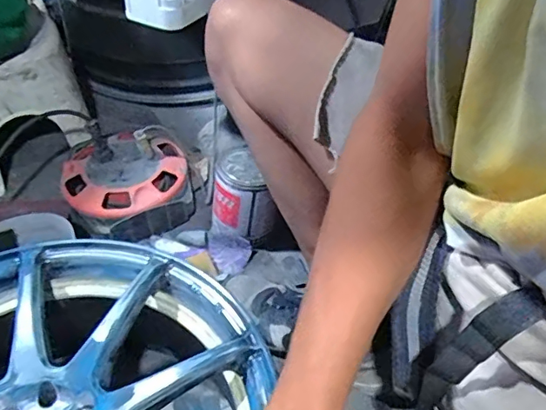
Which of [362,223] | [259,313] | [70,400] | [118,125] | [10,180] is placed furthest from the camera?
[118,125]

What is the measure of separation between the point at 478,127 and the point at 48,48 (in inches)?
29.22

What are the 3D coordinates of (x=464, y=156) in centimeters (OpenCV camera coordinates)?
(12.2, -3.1, 32.0)

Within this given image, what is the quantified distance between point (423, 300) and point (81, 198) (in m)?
0.581

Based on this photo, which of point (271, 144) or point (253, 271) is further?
point (253, 271)

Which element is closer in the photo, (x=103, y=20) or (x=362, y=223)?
(x=362, y=223)

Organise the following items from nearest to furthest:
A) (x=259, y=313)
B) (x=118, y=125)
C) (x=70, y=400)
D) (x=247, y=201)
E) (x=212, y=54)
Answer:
(x=70, y=400) < (x=212, y=54) < (x=259, y=313) < (x=247, y=201) < (x=118, y=125)

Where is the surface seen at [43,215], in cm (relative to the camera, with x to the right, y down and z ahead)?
(-33.5, 1.6, 73.0)

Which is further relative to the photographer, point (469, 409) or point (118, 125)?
point (118, 125)

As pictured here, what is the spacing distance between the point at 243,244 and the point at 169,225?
0.125 meters

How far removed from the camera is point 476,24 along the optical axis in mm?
266

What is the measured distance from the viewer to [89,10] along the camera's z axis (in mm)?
913

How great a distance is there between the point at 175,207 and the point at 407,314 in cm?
48.6

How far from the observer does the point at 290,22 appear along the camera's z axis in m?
0.521

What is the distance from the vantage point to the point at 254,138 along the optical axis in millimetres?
569

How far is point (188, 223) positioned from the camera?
0.826 metres

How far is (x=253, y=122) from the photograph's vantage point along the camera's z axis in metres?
0.545

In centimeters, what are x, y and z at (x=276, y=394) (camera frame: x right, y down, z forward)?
(0.3, 13.4, 35.4)

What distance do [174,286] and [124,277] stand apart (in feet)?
0.229

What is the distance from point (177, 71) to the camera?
104.6 centimetres

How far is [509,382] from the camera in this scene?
0.348m

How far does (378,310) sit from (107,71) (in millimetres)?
873

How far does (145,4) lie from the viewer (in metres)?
0.707
